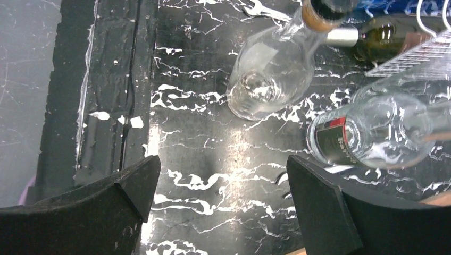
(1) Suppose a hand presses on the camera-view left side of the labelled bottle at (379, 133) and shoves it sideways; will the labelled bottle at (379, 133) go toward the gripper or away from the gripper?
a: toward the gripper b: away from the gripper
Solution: b
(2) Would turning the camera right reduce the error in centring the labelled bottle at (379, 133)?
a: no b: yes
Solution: b
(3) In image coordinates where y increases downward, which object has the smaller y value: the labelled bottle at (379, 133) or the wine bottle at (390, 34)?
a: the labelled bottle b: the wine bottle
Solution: b
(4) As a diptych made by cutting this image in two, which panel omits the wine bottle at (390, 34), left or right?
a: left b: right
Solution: a
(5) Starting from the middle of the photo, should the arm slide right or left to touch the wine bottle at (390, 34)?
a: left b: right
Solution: b
